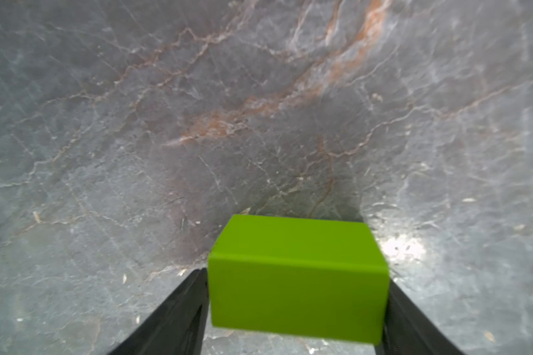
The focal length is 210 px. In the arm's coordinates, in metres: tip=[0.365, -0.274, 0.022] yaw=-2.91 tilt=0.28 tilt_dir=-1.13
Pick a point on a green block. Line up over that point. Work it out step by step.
Green block: at (298, 276)
Going straight down, the gripper lands at: (282, 284)
Error right in the image ≈ 0.007 m
Error up in the image ≈ 0.017 m
Image right, in the arm's axes = (cos(yaw), sin(yaw)) = (cos(-2.91), sin(-2.91)) = (-0.973, -0.230)
Image up, in the arm's axes = (-sin(yaw), cos(yaw)) = (0.230, -0.973)
Move = error right · image right + error up · image up = 0.007 · (-0.973, -0.230) + 0.017 · (0.230, -0.973) = (-0.003, -0.018) m
Target = tip + move = (0.365, -0.274) + (-0.003, -0.018) = (0.362, -0.292) m
Distance to move = √((-0.003)² + (-0.018)²) = 0.018 m
Already lined up (within 0.02 m)? 0.018 < 0.02, so yes
